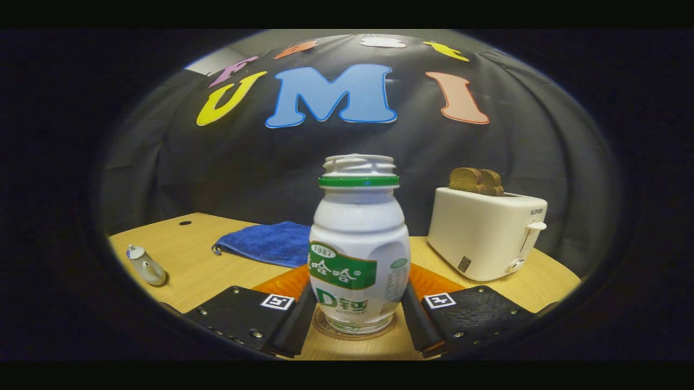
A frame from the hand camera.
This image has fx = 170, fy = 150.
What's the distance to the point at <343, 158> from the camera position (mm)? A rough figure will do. 80
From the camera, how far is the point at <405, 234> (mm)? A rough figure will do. 86
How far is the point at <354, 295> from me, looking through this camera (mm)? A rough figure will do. 80
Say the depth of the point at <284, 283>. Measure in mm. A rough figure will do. 97
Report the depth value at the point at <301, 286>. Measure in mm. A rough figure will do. 97
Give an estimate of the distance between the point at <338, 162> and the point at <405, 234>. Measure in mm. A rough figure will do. 57
